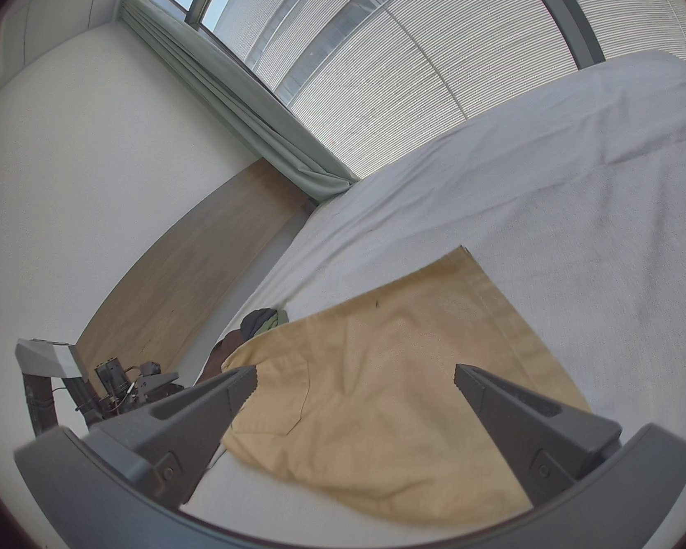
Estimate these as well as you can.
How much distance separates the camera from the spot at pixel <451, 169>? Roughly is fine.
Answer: I'd say 0.44 m.
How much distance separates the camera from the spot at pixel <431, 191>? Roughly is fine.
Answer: I'd say 0.44 m.
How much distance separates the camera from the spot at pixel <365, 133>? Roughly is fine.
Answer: I'd say 0.94 m.
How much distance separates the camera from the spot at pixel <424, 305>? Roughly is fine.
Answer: I'd say 0.24 m.
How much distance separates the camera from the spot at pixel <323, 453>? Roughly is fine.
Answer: I'd say 0.17 m.
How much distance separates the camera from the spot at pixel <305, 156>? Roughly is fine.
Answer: I'd say 1.06 m.
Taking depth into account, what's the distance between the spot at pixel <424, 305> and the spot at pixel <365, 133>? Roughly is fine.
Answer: They're about 1.02 m apart.
